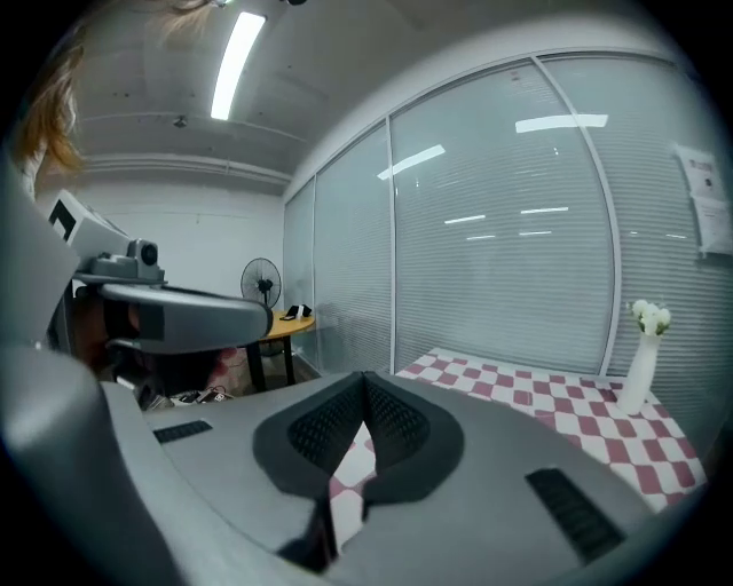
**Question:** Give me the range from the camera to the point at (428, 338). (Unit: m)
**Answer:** around 0.892 m

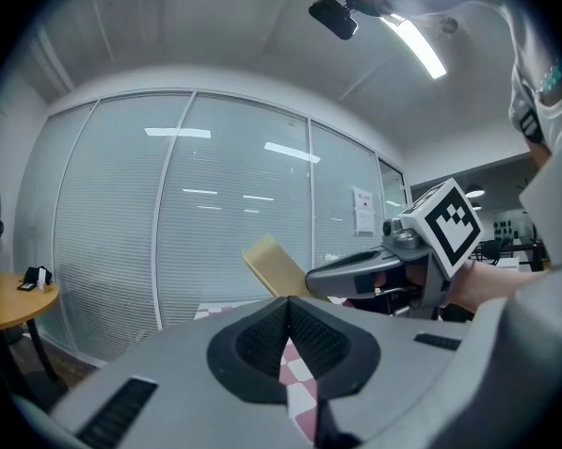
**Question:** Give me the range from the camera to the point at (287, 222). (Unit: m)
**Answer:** around 1.021 m

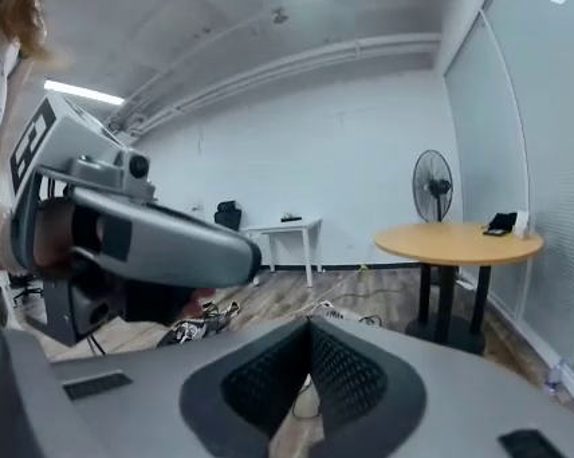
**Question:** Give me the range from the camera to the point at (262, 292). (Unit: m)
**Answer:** around 2.293 m

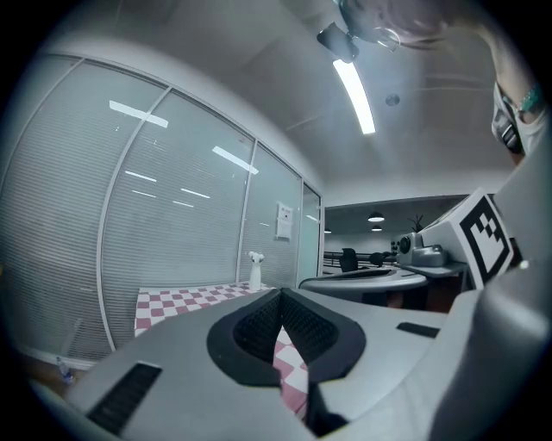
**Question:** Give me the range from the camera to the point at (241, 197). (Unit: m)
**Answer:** around 1.244 m

